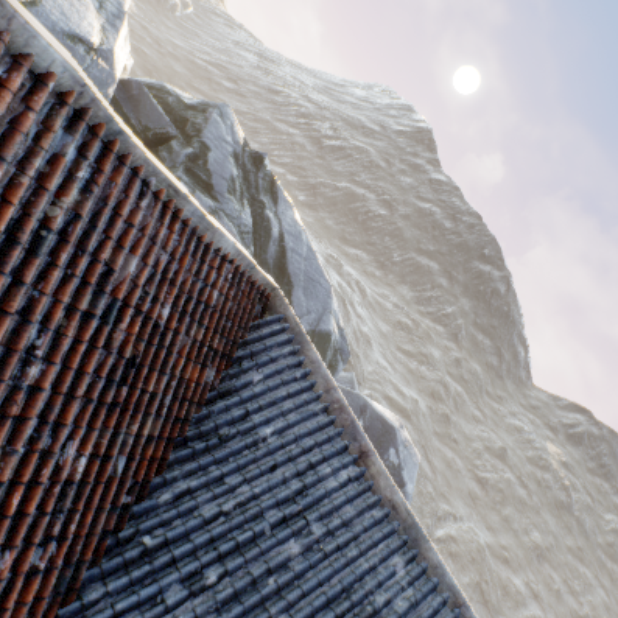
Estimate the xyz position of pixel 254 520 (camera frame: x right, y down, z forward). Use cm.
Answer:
(-55, 230, 584)

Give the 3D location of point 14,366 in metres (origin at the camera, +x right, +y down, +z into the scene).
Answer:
(-2.07, 0.38, 3.92)

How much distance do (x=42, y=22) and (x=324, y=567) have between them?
1527cm

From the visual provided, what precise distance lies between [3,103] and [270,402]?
174 inches

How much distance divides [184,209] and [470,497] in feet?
194

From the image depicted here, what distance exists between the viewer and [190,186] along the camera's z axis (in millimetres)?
19588

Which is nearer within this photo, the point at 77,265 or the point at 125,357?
the point at 77,265

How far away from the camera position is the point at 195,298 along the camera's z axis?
592 cm

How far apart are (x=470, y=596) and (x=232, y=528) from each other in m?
44.0

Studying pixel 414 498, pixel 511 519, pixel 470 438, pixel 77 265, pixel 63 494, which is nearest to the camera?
pixel 77 265

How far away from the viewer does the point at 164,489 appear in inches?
227

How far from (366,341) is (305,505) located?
51.4 metres

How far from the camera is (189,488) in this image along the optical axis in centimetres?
581

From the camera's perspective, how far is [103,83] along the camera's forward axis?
16669mm

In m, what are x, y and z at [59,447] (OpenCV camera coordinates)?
(-1.99, 1.10, 4.49)

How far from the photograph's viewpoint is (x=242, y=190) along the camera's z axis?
21.8 m

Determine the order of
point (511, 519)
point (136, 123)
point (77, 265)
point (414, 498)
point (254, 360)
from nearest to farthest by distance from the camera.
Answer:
1. point (77, 265)
2. point (254, 360)
3. point (136, 123)
4. point (414, 498)
5. point (511, 519)

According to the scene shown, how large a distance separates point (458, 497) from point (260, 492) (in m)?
52.9

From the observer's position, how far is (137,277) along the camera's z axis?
4.89 metres

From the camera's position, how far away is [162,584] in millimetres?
5207

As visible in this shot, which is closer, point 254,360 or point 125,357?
point 125,357

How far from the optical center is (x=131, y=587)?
516 centimetres

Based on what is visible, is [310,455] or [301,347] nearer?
[310,455]
